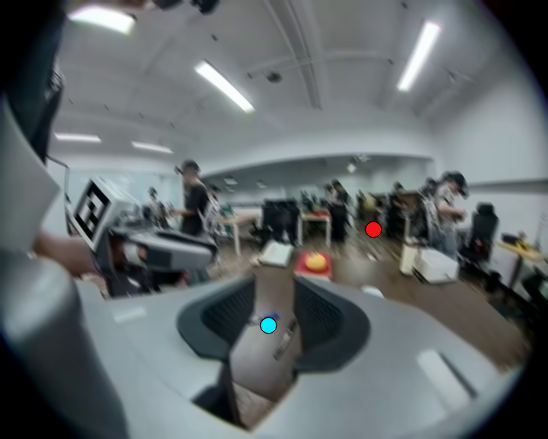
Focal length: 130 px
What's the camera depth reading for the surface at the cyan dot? Roughly 1 foot.
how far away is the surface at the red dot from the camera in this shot Somewhere near 15 feet.
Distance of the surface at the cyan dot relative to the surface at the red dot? Looks like 19 feet.
